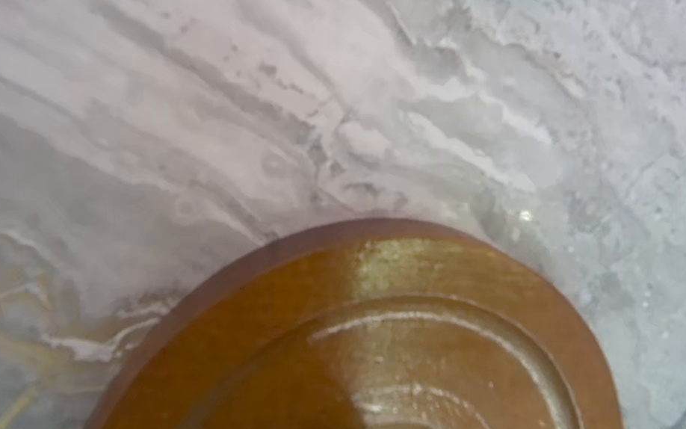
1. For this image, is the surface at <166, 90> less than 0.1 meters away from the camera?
yes
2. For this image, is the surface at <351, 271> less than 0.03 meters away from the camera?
no
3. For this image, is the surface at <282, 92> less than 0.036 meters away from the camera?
no
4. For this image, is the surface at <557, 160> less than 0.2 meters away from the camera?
yes
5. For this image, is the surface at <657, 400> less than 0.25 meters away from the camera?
yes
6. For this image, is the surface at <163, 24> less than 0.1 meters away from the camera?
yes
